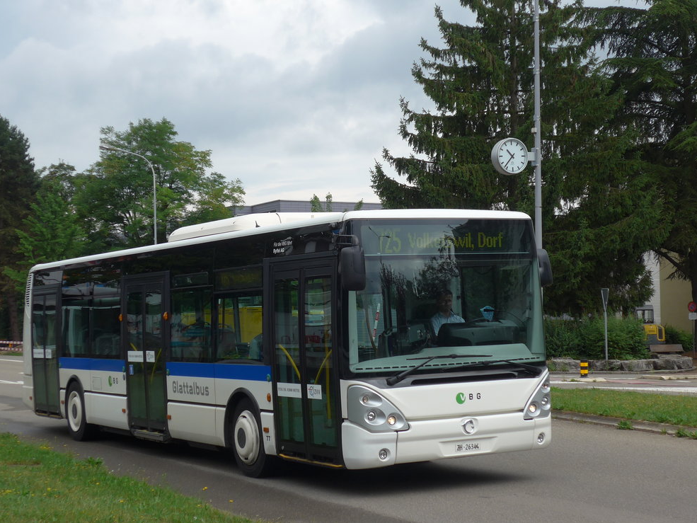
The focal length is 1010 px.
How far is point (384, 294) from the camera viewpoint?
31.7 ft

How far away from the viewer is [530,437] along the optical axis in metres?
10.2

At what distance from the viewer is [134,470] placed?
12.2 metres

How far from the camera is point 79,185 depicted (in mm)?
63572

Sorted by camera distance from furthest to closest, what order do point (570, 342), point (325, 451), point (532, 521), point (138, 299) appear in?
point (570, 342) → point (138, 299) → point (325, 451) → point (532, 521)

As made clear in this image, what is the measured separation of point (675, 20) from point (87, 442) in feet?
111

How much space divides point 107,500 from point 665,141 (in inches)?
1559

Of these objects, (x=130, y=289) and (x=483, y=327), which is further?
(x=130, y=289)

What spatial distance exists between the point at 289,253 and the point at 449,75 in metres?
28.5

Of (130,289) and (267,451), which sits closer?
(267,451)

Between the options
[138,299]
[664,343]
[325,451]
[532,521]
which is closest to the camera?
[532,521]

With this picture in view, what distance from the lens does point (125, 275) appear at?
14.4 metres

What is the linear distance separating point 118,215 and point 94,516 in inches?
2177

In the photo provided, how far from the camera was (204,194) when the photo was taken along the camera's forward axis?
61.4 meters

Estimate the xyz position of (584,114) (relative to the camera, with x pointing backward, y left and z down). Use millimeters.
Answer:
(-36931, -8603, -5375)

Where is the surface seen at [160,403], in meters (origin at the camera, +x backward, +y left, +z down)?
(-13.28, 2.49, 1.87)

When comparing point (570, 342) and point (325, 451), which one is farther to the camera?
point (570, 342)

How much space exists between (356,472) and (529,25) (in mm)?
29286

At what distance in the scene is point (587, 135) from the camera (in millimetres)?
37183

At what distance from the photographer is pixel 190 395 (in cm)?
1247

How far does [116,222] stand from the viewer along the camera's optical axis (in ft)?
204

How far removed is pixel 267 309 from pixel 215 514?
3.00 meters

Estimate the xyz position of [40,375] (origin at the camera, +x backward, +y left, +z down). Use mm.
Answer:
(-17351, 5329, 1973)
